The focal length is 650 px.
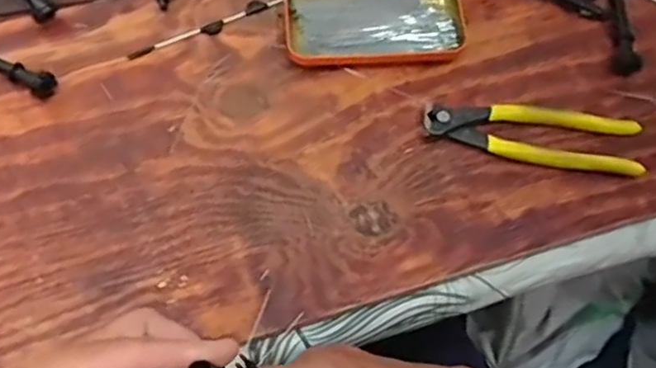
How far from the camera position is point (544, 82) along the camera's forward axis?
21.30 inches

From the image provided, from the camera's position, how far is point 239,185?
480mm

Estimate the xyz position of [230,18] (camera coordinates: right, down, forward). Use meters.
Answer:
(-0.082, -0.140, 0.550)

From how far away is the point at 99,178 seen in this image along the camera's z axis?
0.481 m

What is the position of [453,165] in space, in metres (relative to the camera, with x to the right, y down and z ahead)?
(0.096, -0.014, 0.496)

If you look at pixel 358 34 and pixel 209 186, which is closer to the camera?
pixel 209 186

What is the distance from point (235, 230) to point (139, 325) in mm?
134

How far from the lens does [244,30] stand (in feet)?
1.790

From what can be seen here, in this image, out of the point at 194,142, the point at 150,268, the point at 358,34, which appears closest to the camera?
the point at 150,268

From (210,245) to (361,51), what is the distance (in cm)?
20.5

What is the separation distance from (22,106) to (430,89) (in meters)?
0.318

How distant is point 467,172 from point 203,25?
25.3cm

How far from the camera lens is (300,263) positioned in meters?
0.452

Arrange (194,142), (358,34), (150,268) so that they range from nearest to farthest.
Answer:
(150,268), (194,142), (358,34)

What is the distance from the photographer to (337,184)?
0.480 meters

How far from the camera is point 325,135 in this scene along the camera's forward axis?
497 mm

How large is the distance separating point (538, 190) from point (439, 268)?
0.103 metres

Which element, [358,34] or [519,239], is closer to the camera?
[519,239]

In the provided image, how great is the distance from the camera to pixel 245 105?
0.507 meters

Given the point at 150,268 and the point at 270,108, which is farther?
the point at 270,108

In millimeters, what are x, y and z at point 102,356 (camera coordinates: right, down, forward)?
(-106, 82, 307)

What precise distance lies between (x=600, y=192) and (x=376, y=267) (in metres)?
0.188

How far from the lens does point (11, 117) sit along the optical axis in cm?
49.6
